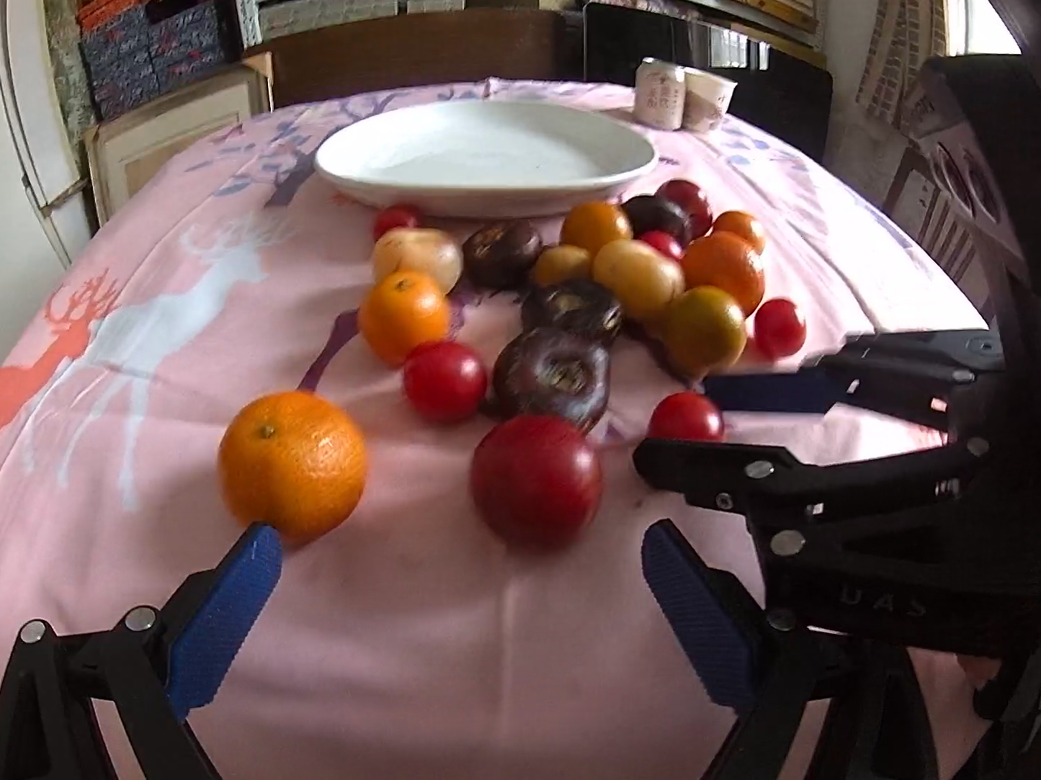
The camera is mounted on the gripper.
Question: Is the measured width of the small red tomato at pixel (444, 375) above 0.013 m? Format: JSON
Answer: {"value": true}

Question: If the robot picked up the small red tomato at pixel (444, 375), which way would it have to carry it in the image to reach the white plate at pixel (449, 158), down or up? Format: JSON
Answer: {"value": "up"}

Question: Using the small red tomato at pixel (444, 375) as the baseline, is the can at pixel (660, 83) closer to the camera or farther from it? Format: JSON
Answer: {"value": "farther"}

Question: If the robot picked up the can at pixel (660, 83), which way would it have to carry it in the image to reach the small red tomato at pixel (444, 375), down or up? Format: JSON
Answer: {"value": "down"}

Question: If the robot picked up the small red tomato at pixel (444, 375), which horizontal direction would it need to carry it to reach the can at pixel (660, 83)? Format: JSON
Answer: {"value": "right"}

